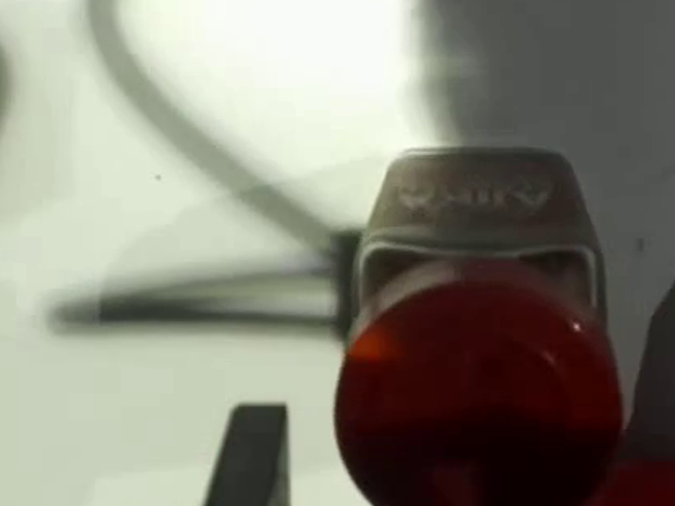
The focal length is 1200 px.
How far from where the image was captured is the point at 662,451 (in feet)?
0.962

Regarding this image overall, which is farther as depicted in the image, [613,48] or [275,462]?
[613,48]

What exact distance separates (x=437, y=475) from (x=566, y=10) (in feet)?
0.417

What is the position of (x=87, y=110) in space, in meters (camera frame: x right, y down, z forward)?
(-0.058, -0.033, 0.282)

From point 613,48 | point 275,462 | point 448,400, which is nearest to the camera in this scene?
point 275,462

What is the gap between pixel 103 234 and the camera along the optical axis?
11.47 inches

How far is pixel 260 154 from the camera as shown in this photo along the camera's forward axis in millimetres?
282

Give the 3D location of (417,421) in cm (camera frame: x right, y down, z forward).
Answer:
(1.2, 2.5, 17.8)

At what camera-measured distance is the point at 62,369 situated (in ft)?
0.996

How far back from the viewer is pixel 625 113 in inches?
10.64

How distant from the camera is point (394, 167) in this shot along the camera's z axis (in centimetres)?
25.5

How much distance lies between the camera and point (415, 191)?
22.9 cm

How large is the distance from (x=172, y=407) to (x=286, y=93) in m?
0.086

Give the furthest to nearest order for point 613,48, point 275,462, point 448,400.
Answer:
point 613,48
point 448,400
point 275,462

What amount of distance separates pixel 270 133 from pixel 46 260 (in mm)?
64

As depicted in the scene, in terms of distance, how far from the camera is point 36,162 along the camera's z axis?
287 millimetres

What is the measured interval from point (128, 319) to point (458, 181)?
10.6cm

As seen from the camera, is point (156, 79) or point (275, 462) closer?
point (275, 462)

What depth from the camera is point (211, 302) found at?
29.4 centimetres

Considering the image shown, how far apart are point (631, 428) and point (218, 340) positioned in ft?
0.343

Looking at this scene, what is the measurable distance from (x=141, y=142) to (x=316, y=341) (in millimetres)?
64

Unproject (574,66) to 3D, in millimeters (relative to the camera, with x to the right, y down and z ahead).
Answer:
(53, -42, 268)
